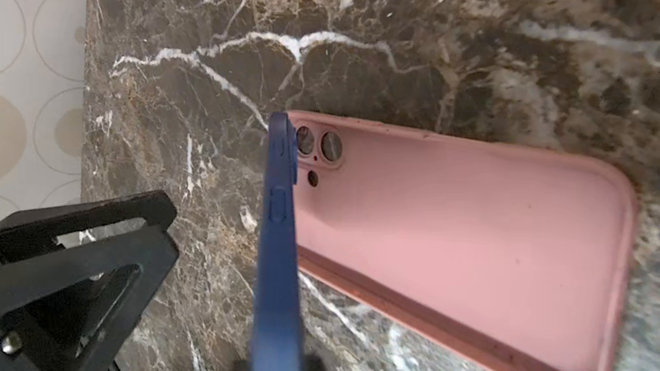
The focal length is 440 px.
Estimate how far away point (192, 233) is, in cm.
31.9
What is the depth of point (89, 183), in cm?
47.9
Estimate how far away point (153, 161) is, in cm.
35.9
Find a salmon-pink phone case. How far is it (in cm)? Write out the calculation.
Pixel: (473, 236)
Edges: (434, 340), (468, 139)
Size in pixels = √((468 − 434)² + (340 − 139)²) = 204 px
True size ≈ 7.6 cm
Distance = focal length × true size / size in pixels = 440 × 7.6 / 204 = 16.4 cm
